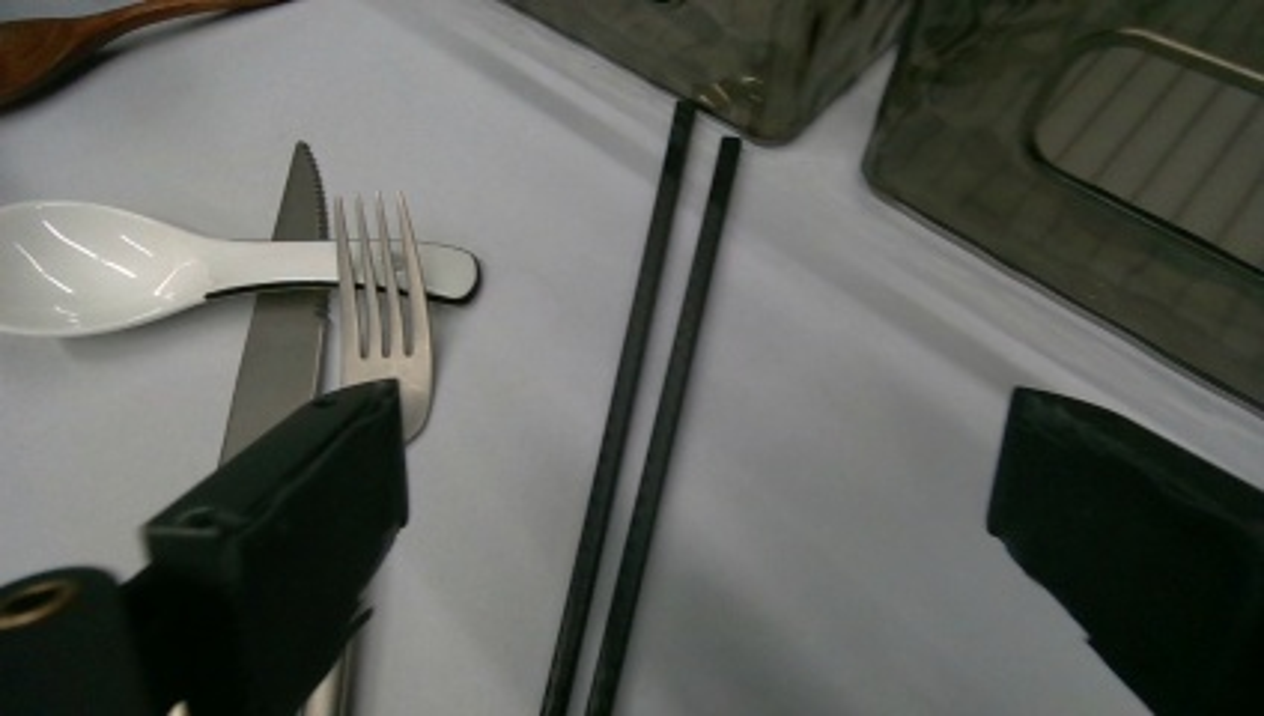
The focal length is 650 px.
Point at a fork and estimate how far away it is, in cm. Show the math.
Pixel: (383, 317)
Endpoints: (341, 318), (428, 314)
Span in the image = sqrt((428 - 341)^2 + (318 - 314)^2) = 87 px
Actual span ≈ 2.2 cm
Depth = focal length * actual span / span in the image = 650 * 2.2 / 87 = 16.4 cm
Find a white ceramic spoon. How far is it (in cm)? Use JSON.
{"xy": [102, 269], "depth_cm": 17.1}
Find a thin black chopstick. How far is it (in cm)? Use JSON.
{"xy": [633, 559], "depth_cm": 13.4}
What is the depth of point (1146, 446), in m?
0.071
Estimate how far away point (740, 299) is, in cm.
16.3
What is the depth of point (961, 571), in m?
0.129
